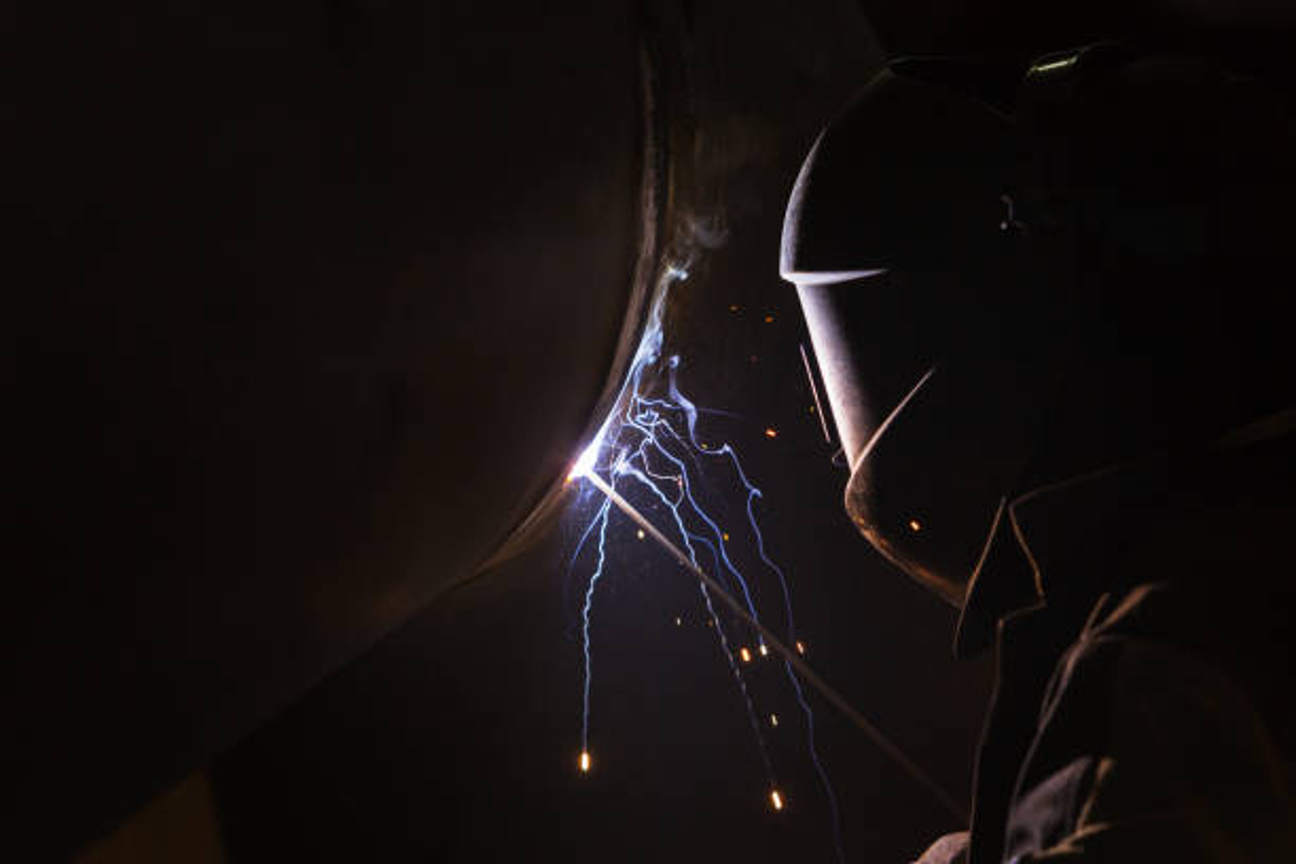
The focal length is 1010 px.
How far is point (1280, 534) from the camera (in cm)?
50.8
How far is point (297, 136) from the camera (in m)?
0.368
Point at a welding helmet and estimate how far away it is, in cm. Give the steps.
Location: (932, 303)
Edges: (924, 62), (949, 600)
Span in the image = √((949 − 924)² + (600 − 62)²) = 539 px
Actual span ≈ 32.0 cm
Distance = focal length × actual span ÷ span in the image = 1010 × 32.0 ÷ 539 = 60.0 cm
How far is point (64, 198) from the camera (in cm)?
32.9
